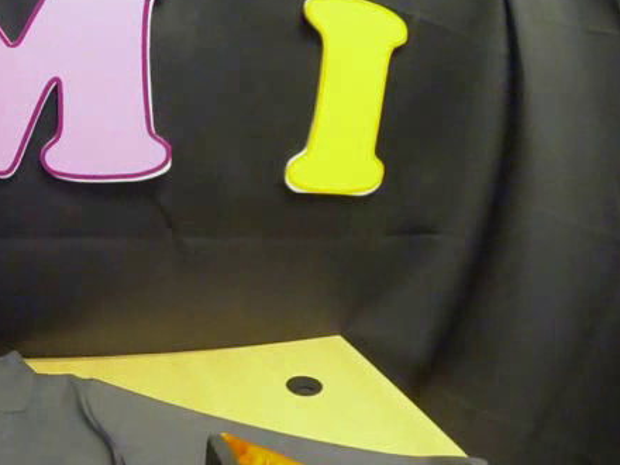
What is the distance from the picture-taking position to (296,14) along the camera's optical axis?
1.715 ft

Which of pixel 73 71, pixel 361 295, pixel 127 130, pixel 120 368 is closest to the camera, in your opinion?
pixel 73 71

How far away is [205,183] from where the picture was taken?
543 mm

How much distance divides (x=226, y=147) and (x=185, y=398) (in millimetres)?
368

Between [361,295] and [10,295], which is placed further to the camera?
[361,295]

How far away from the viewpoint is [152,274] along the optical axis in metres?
0.57

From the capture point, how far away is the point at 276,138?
56.8 cm

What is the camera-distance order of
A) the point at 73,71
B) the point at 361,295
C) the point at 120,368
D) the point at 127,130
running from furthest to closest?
the point at 361,295
the point at 120,368
the point at 127,130
the point at 73,71

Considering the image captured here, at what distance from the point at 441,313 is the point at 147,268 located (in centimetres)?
54.5

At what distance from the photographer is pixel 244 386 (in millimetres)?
598

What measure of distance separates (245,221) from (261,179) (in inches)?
2.63

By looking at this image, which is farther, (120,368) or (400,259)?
(400,259)

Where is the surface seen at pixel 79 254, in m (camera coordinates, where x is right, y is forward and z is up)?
(-0.280, 0.501, -0.030)

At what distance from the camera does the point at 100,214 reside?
491 millimetres

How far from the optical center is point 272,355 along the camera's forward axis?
69.9cm

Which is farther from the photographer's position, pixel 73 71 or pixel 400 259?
pixel 400 259

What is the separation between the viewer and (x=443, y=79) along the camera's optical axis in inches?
26.89

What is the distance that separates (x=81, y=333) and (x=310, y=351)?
1.212 feet

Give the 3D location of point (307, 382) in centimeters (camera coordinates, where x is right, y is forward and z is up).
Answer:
(1.2, 63.5, -24.0)

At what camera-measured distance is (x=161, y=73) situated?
462 mm

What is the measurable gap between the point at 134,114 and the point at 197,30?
13.8 cm

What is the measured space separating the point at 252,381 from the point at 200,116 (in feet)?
1.34

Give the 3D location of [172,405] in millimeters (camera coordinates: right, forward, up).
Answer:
(-158, 522, -250)
